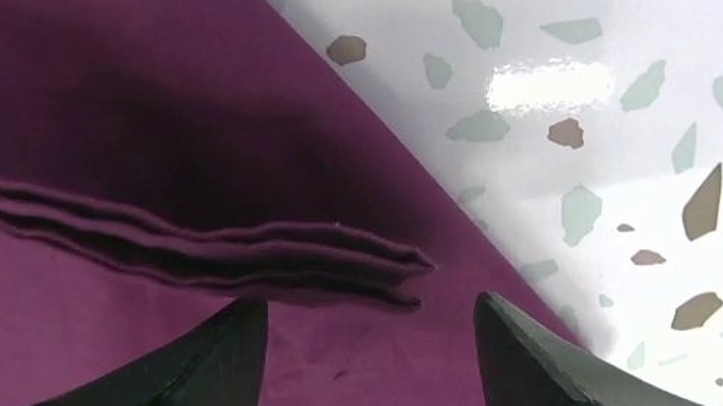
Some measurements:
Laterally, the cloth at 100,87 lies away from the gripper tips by 7 centimetres left.
